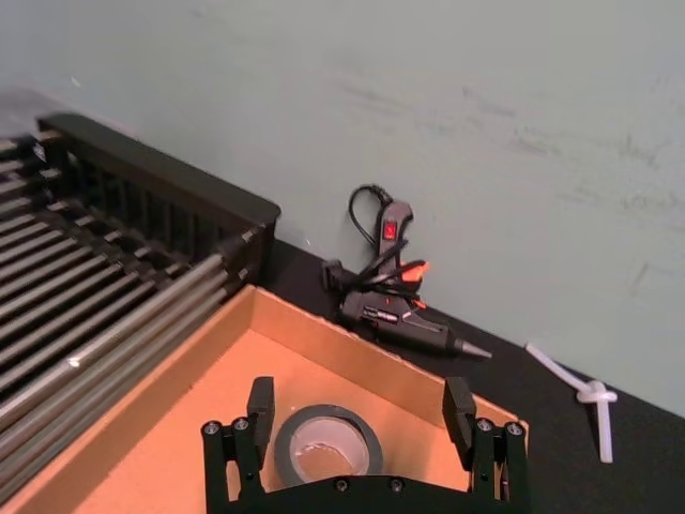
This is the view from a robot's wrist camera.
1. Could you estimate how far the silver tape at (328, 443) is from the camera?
10 in
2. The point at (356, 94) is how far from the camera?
13 in
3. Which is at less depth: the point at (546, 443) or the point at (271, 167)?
the point at (546, 443)
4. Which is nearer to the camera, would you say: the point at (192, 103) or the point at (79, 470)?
the point at (79, 470)
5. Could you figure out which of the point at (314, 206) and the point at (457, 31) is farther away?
the point at (314, 206)
